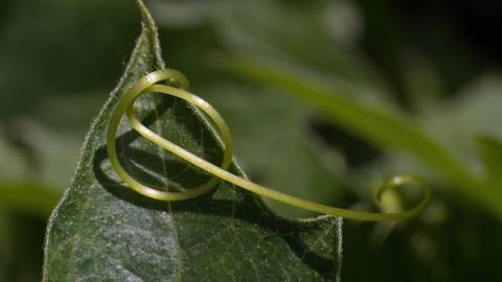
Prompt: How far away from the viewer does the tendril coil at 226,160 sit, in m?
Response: Estimated at 0.193 meters.

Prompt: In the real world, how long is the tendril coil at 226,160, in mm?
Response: 47 millimeters.

